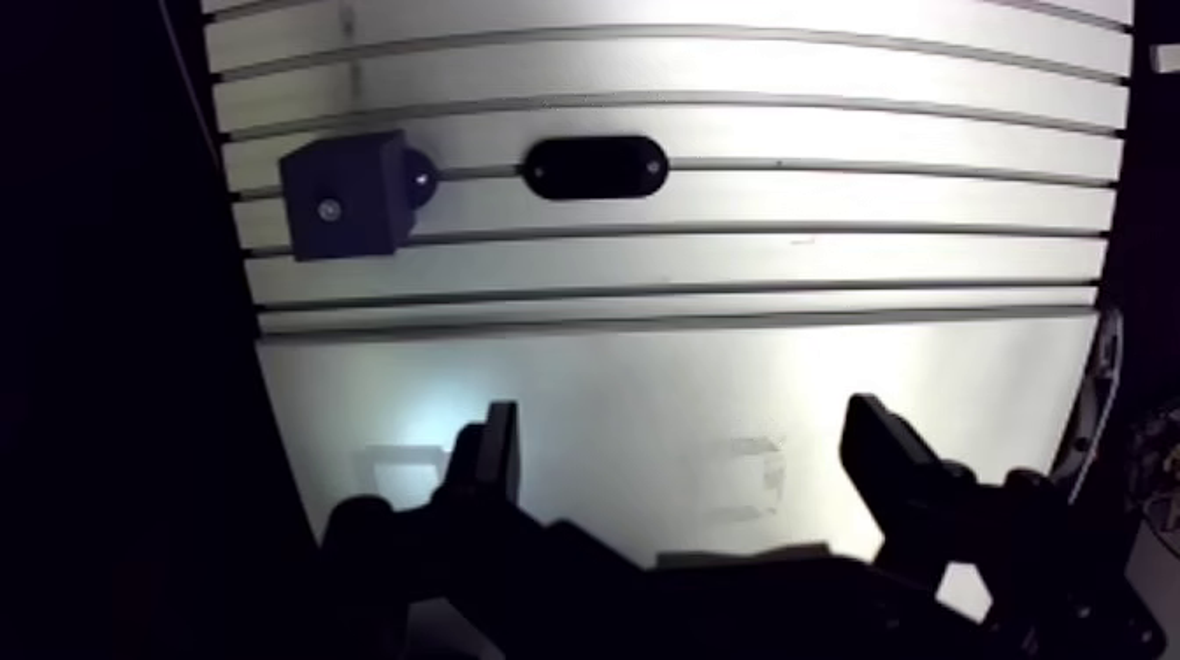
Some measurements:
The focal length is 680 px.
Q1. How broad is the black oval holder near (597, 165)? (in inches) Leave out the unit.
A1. 1.8

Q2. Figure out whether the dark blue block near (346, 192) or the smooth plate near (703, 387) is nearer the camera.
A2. dark blue block

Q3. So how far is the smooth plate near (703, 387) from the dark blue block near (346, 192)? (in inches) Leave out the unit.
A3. 12.6

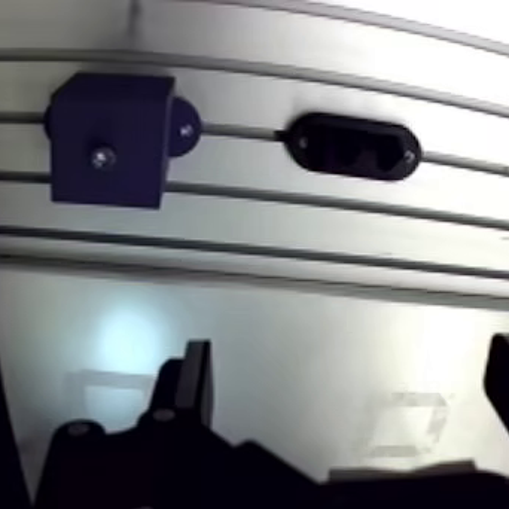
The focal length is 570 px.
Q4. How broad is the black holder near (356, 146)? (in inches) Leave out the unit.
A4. 1.8

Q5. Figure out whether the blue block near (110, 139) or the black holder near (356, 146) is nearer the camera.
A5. blue block

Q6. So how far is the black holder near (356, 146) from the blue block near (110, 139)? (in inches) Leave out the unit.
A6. 7.1

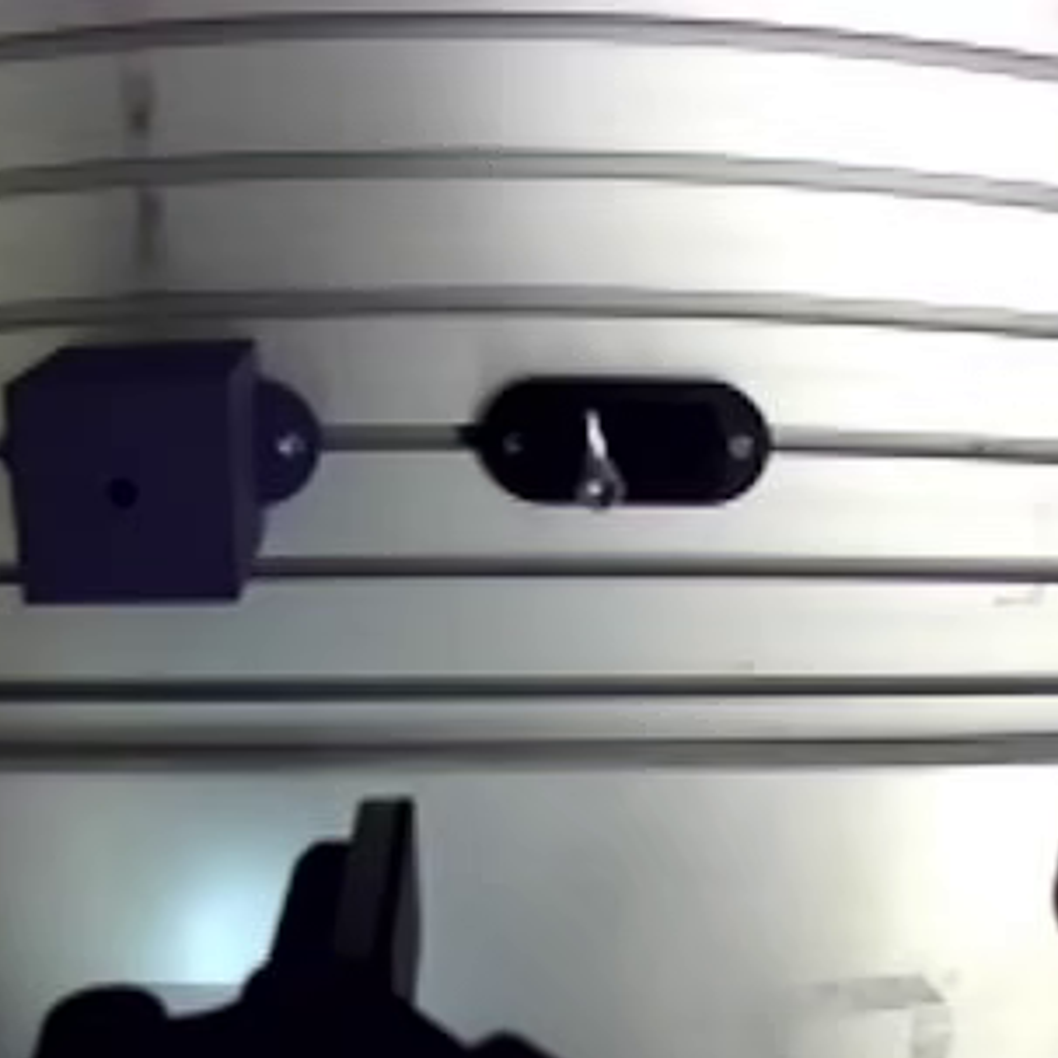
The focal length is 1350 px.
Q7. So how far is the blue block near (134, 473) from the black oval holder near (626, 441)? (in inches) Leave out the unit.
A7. 6.8

